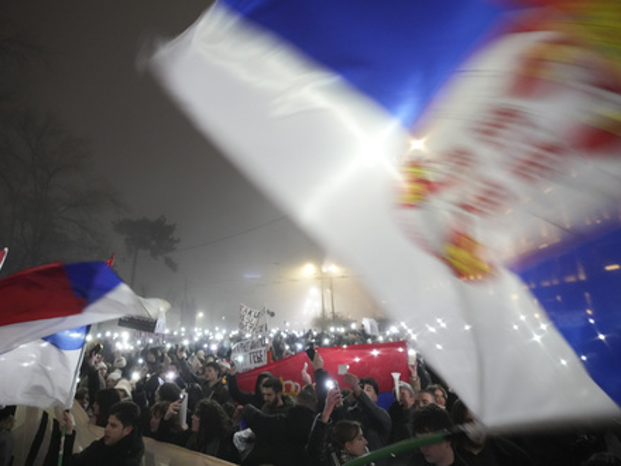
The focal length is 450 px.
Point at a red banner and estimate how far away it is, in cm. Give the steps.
Location: (336, 357)
Opposite edges: (237, 377), (405, 359)
Size in pixels = √((405 − 237)² + (377 − 359)²) = 169 px
Physical size ≈ 184.0 cm
Distance from the camera = focal length × physical size ÷ size in pixels = 450 × 184.0 ÷ 169 = 489.9 cm
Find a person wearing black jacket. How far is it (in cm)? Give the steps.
Location: (105, 446)
Opposite edges: (45, 456), (140, 432)
Size in pixels = √((140 − 45)² + (456 − 432)²) = 98 px
Physical size ≈ 64.7 cm
Distance from the camera = focal length × physical size ÷ size in pixels = 450 × 64.7 ÷ 98 = 297.1 cm
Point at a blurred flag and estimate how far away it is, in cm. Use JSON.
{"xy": [44, 307], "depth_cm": 302.4}
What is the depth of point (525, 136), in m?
1.221
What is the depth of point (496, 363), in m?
1.285
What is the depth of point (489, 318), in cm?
131.7
